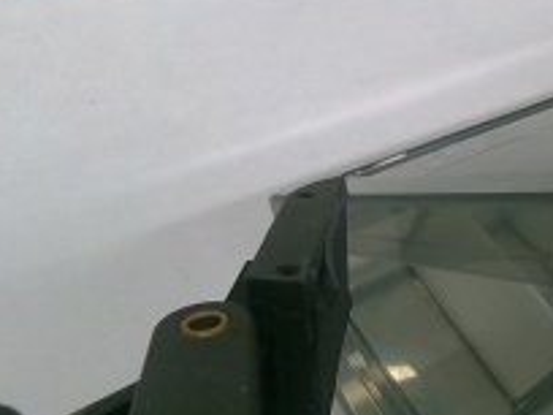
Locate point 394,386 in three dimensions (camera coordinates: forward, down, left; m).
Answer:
(0.172, 0.054, -0.035)

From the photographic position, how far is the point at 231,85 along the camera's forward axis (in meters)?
0.243

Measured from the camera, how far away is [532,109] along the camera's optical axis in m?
0.253

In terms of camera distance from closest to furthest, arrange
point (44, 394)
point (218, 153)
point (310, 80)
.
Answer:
point (44, 394) < point (218, 153) < point (310, 80)

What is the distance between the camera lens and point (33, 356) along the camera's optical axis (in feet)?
0.561

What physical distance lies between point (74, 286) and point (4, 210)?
0.035 m

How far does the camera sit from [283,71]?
251mm

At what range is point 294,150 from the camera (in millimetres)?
225

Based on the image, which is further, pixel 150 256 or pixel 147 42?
pixel 147 42

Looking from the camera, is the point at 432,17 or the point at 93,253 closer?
the point at 93,253

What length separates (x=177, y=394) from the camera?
64 mm

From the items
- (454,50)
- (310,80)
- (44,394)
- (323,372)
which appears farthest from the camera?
(454,50)

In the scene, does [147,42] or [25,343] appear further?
[147,42]

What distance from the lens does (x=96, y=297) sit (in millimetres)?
183

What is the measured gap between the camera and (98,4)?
26.3cm

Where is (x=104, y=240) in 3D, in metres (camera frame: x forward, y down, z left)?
(0.194, 0.010, 0.051)

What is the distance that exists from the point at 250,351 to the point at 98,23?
0.714 ft

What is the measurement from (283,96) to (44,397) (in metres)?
0.137

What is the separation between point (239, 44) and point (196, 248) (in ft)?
0.341

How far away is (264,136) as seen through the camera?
228mm

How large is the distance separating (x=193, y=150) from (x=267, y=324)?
14.7 centimetres

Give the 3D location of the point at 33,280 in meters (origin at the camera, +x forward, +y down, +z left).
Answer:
(0.184, 0.021, 0.068)

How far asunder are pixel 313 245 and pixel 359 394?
9.8cm
